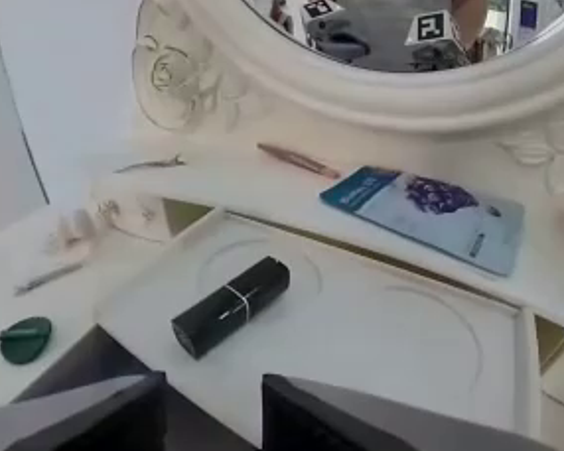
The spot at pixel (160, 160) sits 325 millimeters from the camera.
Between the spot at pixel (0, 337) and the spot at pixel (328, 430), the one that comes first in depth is the spot at pixel (328, 430).
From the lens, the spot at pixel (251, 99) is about 327 millimeters away.
